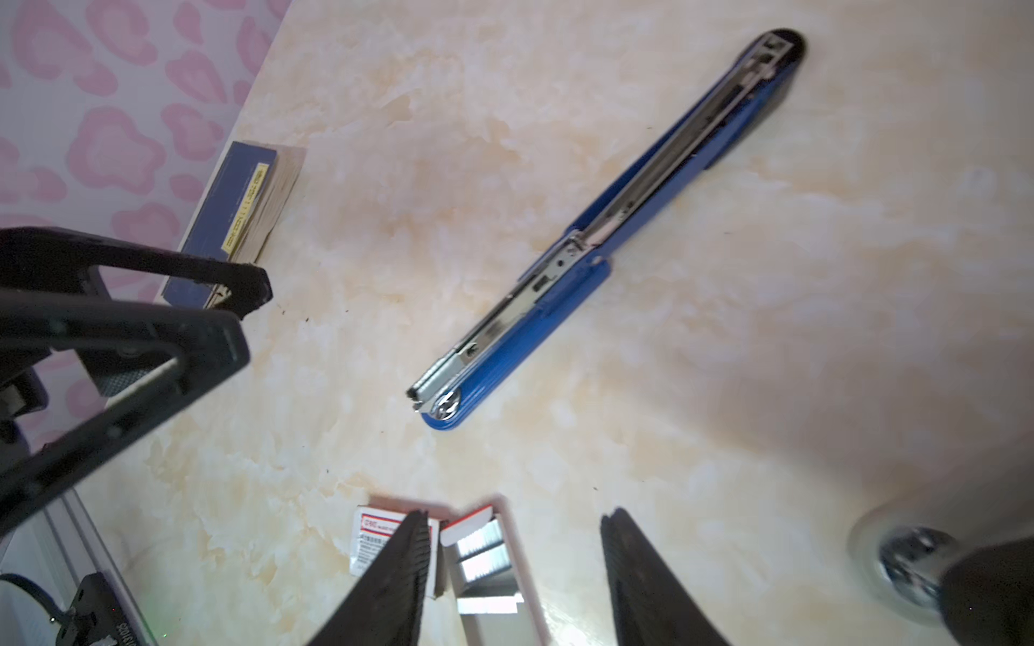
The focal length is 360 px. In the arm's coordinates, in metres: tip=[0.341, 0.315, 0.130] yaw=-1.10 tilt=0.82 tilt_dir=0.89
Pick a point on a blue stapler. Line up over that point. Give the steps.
Blue stapler: at (568, 272)
Going straight down, the gripper lands at: (596, 476)
Gap right in the picture ≈ -0.004 m
Gap up in the picture ≈ 0.103 m
Picture right, in the arm's axes = (cos(yaw), sin(yaw)) = (cos(-1.10), sin(-1.10)) = (0.454, -0.891)
Picture up, in the arm's axes = (-sin(yaw), cos(yaw)) = (0.891, 0.454)
Move = gap right × picture right + gap up × picture up = -0.004 × (0.454, -0.891) + 0.103 × (0.891, 0.454) = (0.090, 0.050) m
Goal = tip + move = (0.341, 0.315) + (0.090, 0.050) = (0.431, 0.365) m
Length of the move = √(0.090² + 0.050²) = 0.103 m
Lined up to begin with (within 0.02 m)? 0.103 ≥ 0.02, so no
